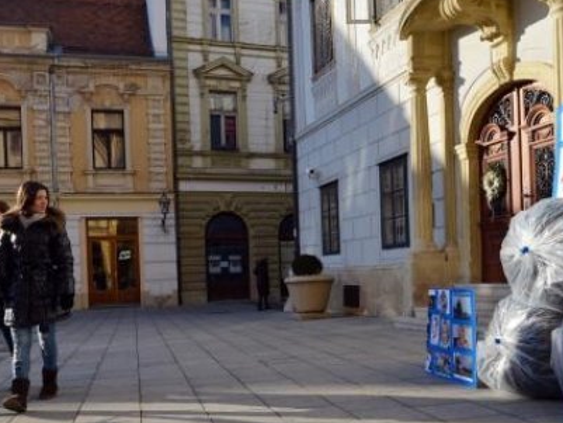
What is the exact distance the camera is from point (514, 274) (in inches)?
212

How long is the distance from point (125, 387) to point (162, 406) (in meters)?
1.23

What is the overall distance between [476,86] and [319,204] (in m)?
6.93

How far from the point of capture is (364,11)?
13.8 metres

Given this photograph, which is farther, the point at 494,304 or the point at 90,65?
the point at 90,65

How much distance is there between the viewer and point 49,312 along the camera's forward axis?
5588 millimetres

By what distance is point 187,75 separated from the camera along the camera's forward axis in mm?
25005

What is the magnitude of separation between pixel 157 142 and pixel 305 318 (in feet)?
38.9

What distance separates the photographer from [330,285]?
14.5 metres

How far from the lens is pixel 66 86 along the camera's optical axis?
23719 millimetres

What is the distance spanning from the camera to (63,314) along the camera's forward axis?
18.6 feet

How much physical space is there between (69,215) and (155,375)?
1688cm

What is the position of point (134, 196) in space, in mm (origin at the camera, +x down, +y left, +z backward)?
(-487, 4690, -23958)

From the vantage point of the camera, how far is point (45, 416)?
17.1ft

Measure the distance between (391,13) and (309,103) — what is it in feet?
15.9

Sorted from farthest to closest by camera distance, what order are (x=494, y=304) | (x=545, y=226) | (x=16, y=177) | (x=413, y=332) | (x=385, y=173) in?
(x=16, y=177) > (x=385, y=173) > (x=413, y=332) > (x=494, y=304) > (x=545, y=226)

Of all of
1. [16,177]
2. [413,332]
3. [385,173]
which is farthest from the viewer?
[16,177]

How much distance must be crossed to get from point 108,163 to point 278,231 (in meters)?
6.05

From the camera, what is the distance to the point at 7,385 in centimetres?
691

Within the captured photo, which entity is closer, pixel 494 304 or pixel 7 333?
pixel 7 333

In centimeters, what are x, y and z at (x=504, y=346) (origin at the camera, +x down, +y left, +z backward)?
(96, -159, -510)

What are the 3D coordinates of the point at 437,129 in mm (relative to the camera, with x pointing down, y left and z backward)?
(-1253, -2407, -11204)

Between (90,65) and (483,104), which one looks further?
(90,65)
